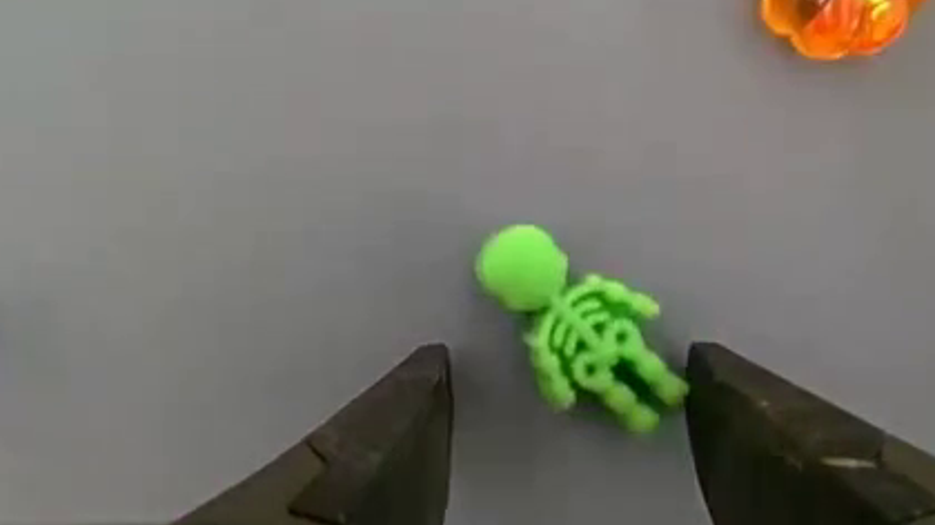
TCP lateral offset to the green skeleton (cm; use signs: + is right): 0.3
